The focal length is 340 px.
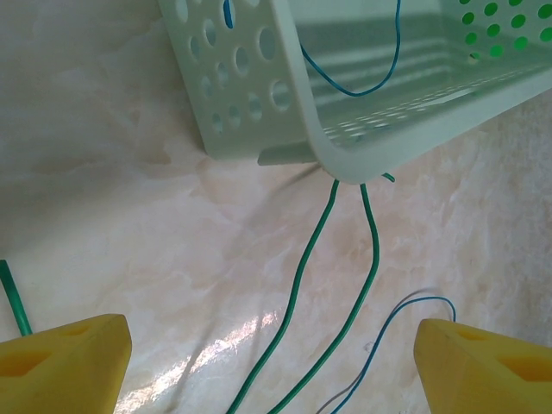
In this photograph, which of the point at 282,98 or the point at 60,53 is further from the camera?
the point at 60,53

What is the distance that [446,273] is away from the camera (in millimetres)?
288

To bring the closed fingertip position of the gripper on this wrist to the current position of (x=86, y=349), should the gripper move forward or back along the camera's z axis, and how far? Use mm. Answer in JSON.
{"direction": "back", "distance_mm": 19}

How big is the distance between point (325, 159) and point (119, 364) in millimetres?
77

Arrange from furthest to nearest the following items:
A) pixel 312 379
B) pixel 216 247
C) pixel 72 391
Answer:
pixel 312 379
pixel 216 247
pixel 72 391

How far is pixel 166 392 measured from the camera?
15.0 cm

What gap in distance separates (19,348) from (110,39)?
0.116 meters

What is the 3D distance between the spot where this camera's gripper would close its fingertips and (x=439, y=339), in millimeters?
42

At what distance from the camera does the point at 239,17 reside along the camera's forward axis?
96mm

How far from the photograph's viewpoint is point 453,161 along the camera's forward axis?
292 mm

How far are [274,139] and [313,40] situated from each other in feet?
0.381

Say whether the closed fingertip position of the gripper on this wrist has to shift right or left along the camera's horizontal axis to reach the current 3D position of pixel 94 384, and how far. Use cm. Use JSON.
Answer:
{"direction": "left", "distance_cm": 4.2}

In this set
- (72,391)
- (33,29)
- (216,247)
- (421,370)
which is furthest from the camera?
(216,247)

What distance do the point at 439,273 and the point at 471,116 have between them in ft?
0.598

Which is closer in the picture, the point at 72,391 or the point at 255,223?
the point at 72,391

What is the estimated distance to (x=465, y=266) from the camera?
1.010ft

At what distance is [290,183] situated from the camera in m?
0.188

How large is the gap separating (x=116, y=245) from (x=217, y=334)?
0.065 m

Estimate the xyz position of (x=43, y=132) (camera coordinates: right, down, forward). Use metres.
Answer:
(-0.082, -0.028, 0.122)

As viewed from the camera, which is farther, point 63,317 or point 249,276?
point 249,276

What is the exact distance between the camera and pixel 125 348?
93 millimetres

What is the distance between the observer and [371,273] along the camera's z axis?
0.228 m

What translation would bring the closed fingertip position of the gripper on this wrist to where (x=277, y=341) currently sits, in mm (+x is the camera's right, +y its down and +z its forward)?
(3, 38, 90)

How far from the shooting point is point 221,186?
0.164 metres

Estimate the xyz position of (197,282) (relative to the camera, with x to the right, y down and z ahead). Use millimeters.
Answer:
(-34, 34, 158)

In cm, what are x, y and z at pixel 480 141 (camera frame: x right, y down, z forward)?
(20.2, -6.6, 32.2)

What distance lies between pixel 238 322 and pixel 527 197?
39.6 cm
